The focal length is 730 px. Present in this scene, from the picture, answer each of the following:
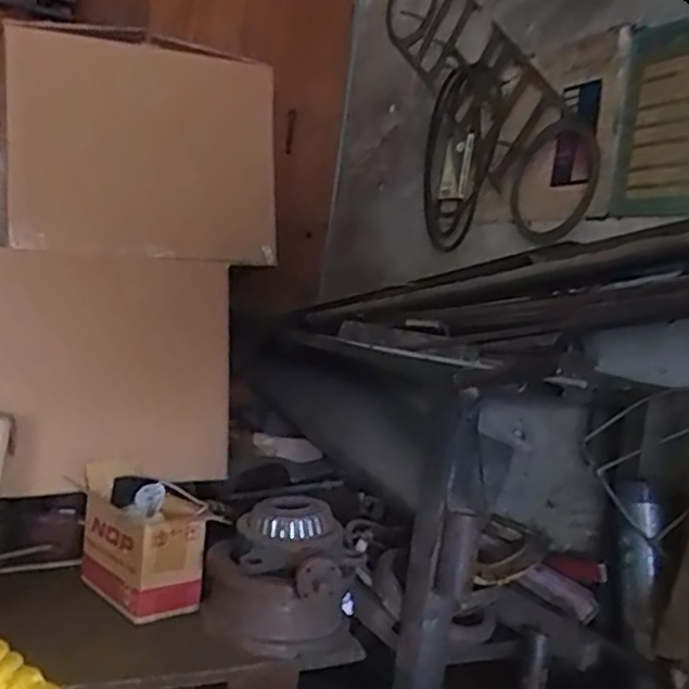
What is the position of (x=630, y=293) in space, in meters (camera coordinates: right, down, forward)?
(0.342, -0.061, 0.875)

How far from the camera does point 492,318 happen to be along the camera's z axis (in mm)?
1143

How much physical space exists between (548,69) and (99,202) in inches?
35.34

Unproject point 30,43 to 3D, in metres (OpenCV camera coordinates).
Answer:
(-0.566, -0.543, 1.290)

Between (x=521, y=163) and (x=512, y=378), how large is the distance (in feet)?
1.916

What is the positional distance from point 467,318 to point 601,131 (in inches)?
16.36

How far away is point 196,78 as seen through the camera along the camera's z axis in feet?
4.462

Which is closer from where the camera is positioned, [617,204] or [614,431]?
[614,431]

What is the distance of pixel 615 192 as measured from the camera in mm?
1237

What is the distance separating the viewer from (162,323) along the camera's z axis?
138.8cm

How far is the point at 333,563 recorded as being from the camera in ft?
3.224

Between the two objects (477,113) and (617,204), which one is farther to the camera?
(477,113)

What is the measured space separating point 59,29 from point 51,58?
0.052 m

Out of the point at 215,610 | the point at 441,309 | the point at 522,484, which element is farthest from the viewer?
the point at 522,484

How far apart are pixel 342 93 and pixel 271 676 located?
5.160 ft

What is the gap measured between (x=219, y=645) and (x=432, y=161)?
1.187 m

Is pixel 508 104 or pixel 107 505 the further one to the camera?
pixel 508 104

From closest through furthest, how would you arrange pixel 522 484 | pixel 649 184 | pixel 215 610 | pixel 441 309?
pixel 215 610 < pixel 441 309 < pixel 649 184 < pixel 522 484

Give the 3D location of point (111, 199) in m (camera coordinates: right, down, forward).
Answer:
(-0.449, -0.280, 1.385)

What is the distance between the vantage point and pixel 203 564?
43.77 inches

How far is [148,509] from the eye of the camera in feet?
3.848

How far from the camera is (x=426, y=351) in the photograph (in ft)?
3.708

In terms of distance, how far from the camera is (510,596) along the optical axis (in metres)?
1.154
